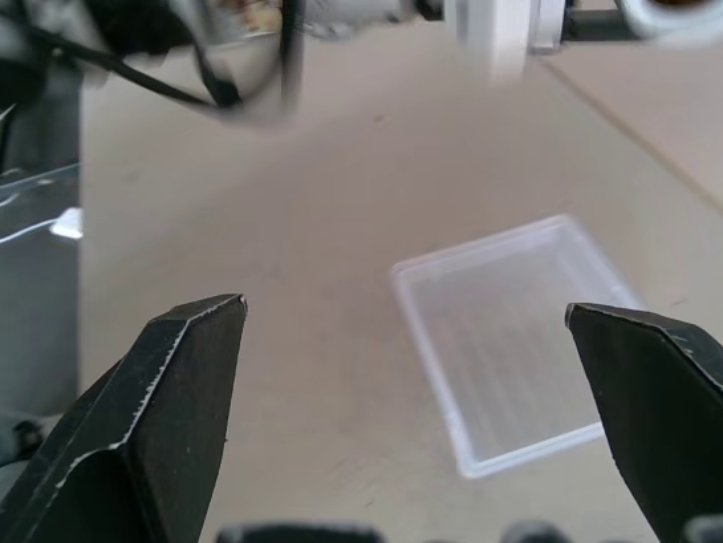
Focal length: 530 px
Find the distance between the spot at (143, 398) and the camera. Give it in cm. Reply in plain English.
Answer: In camera coordinates, the spot at (143, 398) has a depth of 6 centimeters.
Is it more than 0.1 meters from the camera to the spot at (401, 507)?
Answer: yes
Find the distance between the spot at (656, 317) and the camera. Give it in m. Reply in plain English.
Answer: In camera coordinates, the spot at (656, 317) has a depth of 0.08 meters.
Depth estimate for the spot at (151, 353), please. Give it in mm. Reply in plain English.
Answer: The range from the camera to the spot at (151, 353) is 70 millimeters.
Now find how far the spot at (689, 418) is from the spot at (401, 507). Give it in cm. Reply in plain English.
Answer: The spot at (689, 418) lies at a distance from the spot at (401, 507) of about 19 centimeters.
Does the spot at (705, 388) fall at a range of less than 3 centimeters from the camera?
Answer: no
